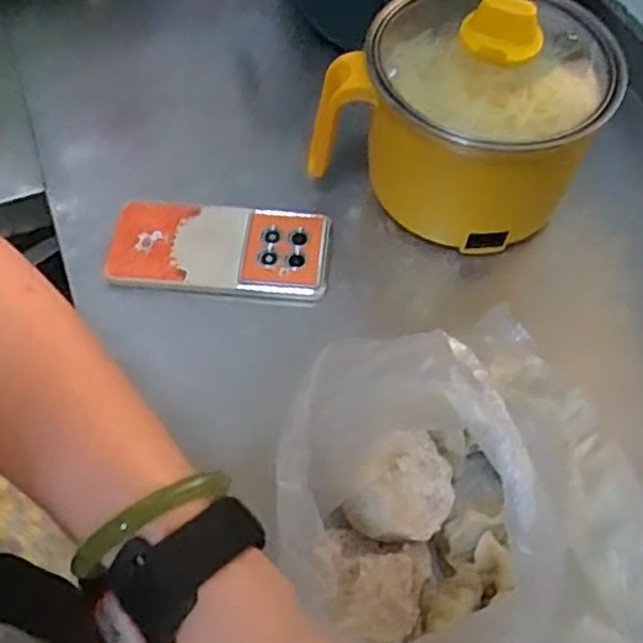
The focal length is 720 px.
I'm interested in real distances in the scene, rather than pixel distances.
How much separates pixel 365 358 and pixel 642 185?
431mm

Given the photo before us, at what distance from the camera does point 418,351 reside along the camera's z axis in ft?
1.03

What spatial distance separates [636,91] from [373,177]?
286 mm

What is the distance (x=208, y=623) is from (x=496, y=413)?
0.13 metres

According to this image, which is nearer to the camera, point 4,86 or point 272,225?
point 272,225

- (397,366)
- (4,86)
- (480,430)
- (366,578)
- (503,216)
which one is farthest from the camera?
(4,86)

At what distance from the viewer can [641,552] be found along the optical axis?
402 millimetres

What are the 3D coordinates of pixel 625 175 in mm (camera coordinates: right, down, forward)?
(271, -131, 635)

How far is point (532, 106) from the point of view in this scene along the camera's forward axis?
19.82 inches

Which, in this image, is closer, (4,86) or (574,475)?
(574,475)

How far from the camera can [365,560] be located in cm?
38.6

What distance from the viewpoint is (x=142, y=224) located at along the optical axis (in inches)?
22.00

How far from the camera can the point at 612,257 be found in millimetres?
592

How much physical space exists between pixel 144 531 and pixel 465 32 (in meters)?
0.39

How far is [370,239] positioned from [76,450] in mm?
337

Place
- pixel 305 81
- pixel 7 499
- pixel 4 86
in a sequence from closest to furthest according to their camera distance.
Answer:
pixel 7 499
pixel 305 81
pixel 4 86

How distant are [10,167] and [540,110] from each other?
44.1 cm

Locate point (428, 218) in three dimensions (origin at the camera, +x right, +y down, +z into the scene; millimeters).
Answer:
(88, -85, 591)

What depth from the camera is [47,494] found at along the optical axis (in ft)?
0.96

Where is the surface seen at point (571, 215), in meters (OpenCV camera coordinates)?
(0.212, -0.090, 0.606)

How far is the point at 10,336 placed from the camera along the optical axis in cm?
27.8

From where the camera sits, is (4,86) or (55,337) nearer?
(55,337)

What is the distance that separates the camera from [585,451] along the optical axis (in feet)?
1.44
